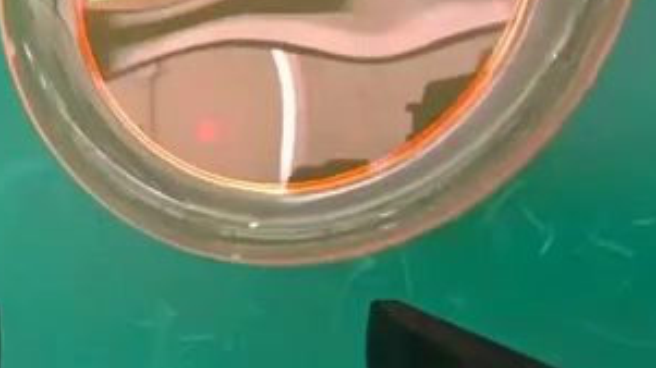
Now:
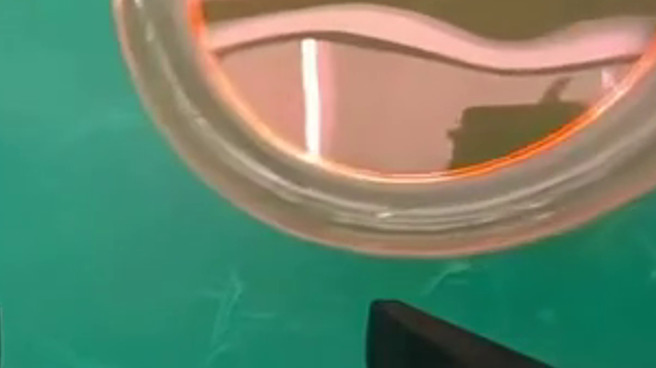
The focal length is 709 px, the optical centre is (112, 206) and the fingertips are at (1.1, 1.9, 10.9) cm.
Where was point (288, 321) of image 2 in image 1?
[223, 340]
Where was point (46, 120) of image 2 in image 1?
out of view
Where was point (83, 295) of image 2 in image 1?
[23, 340]
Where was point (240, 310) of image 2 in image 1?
[176, 335]
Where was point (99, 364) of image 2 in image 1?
out of view
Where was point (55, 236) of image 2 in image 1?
out of view
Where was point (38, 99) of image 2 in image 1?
out of view
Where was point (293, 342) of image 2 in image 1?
[229, 361]
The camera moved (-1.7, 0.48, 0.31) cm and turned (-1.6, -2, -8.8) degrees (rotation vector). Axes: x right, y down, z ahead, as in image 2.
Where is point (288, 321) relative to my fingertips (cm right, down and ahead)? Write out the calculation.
Same point in image 1: (223, 340)
Lens distortion: small
Without the rotation = (223, 340) rotated by (1.6, 2, 8.8) degrees = (227, 338)
Shift in x = 227 − 288 = -61 px
Pixels from centre = 227 − 112 = 115 px
Depth = (focal length × move right − pixels from centre × move ahead) / shift = (709 × (-1.7) − 115 × 0.31) / (-61) = (-1205.3 − 35.65) / (-61) = -1240.95 / (-61) = 20.3 cm
Right of the camera = (x − centre x) × depth / focal length = (288 − 112) × 20.3 / 709 = 5.0 cm
Down from the camera = (y − centre y) × depth / focal length = (321 − 206) × 20.3 / 709 = 3.3 cm
Offset = (right, down, depth) − fingertips = (5.0, 3.3, 20.3) − (1.1, 1.9, 10.9) = (3.9, 1.4, 9.4) cm
Would the fingertips close on that exact spot? no
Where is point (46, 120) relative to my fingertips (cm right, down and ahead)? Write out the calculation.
Same point in image 1: out of view, so can't triangulate
Estimated depth ≈ 23.2 cm
Right of the camera = (x − centre x) × depth / focal length = (46 − 112) × 23.2 / 709 = -2.2 cm
Down from the camera = (y − centre y) × depth / focal length = (120 − 206) × 23.2 / 709 = -2.8 cm
Offset = (right, down, depth) − fingertips = (-2.2, -2.8, 23.2) − (1.1, 1.9, 10.9) = (-3.3, -4.7, 12.3) cm
Would the fingertips close on that exact spot? no
